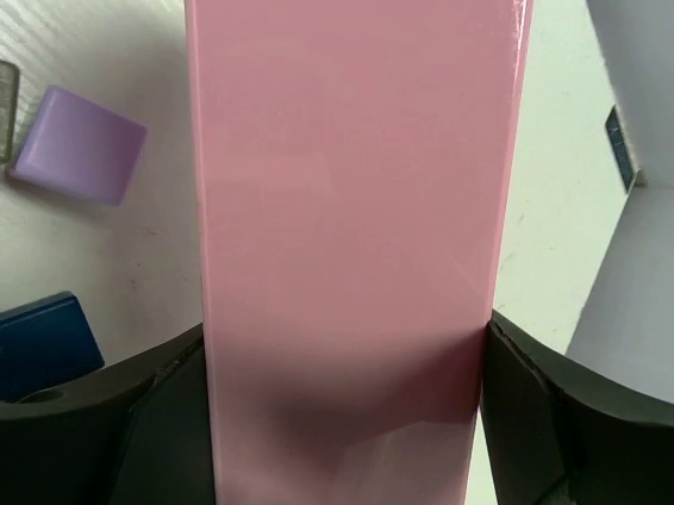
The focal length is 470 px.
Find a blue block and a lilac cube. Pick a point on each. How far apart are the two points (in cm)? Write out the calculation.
Blue block: at (49, 348), depth ≈ 15.8 cm
Lilac cube: at (80, 151), depth ≈ 14.5 cm
Offset across the image ≈ 6.7 cm
Depth offset = 15.8 - 14.5 = 1.3 cm
Total distance = √(offset across the image² + depth offset²) = √(6.7² + 1.3²) = 6.8 cm
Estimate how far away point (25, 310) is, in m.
0.16
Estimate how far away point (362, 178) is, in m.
0.10
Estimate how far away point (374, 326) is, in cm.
11.0
